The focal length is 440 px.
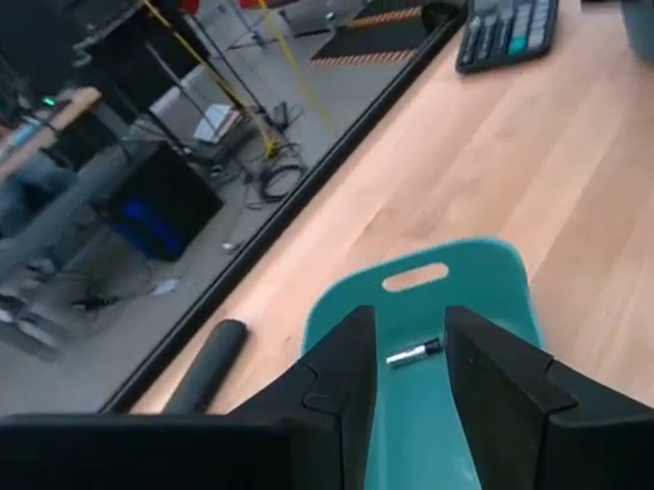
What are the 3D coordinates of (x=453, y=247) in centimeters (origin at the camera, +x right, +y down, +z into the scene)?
(8.0, 0.1, 27.5)

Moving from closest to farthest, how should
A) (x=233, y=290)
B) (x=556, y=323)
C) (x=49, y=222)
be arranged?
(x=556, y=323) → (x=233, y=290) → (x=49, y=222)

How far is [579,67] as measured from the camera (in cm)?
44.8

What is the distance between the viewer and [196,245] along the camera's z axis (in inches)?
101.63

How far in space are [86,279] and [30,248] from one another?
2.164ft

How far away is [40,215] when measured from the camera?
95.21 inches

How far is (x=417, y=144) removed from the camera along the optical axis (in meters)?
0.513

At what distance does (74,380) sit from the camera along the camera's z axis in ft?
7.613

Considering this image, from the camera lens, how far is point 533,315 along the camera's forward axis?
0.811 feet

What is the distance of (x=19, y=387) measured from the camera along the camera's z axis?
255.6 cm

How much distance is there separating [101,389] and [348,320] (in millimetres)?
2387

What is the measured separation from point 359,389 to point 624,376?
0.244 meters

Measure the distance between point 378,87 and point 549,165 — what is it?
2487mm

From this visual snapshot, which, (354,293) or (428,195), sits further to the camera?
(428,195)

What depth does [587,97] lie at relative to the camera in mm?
412

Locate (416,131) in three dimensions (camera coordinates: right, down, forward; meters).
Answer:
(0.110, -0.139, 0.535)

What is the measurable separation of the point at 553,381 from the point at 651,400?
231mm

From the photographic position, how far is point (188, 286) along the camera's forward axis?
92.01 inches

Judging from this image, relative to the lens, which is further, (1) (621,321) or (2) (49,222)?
(2) (49,222)

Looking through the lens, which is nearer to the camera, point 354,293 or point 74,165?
point 354,293

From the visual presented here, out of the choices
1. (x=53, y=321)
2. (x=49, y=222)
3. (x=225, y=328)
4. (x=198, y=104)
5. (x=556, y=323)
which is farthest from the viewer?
(x=198, y=104)

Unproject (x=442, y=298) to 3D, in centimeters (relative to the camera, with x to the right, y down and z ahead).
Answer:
(8.1, 3.8, 30.4)

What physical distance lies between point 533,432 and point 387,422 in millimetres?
265
